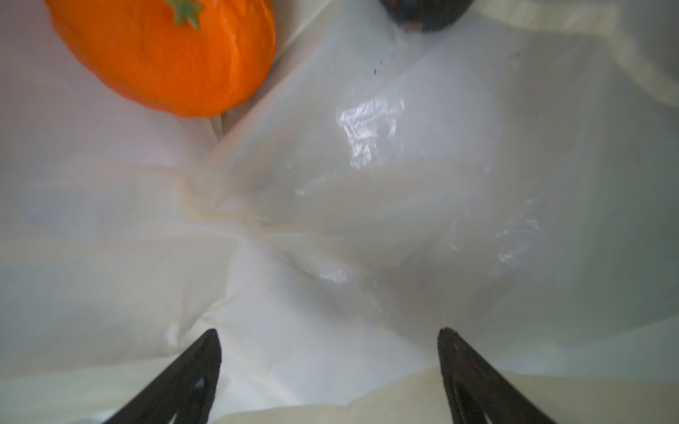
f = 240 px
What's the lateral misalignment of the orange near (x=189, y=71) relative to the jaws?
Left 1.9 inches.
For this image, determine the depth of the orange.
Approx. 3.2 inches.
Looking through the wrist camera, do I go up or down to face the orange head-on?
Up.
